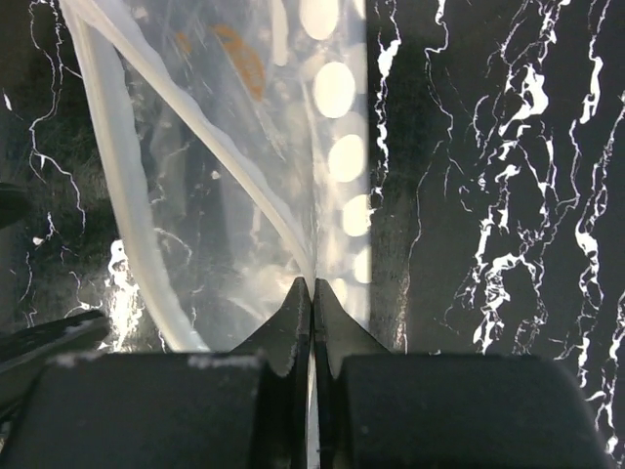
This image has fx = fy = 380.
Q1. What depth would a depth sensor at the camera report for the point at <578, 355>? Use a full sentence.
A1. In camera coordinates, the point at <578, 355> has a depth of 36.2 cm.

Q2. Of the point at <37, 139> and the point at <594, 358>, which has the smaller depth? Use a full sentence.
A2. In the depth comparison of the point at <37, 139> and the point at <594, 358>, the closer one is the point at <37, 139>.

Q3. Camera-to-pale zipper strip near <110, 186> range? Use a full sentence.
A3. The range from the camera to the pale zipper strip near <110, 186> is 27.4 cm.

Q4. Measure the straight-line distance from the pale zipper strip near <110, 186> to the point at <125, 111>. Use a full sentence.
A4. The pale zipper strip near <110, 186> and the point at <125, 111> sit about 5.4 cm from each other.

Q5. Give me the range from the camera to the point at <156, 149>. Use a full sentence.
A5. The image puts the point at <156, 149> at a depth of 27.3 cm.

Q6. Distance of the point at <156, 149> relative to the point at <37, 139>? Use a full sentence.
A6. The point at <37, 139> and the point at <156, 149> sit about 7.9 cm from each other.

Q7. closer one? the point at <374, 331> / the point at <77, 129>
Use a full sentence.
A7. Of the point at <374, 331> and the point at <77, 129>, the shallower in depth is the point at <77, 129>.

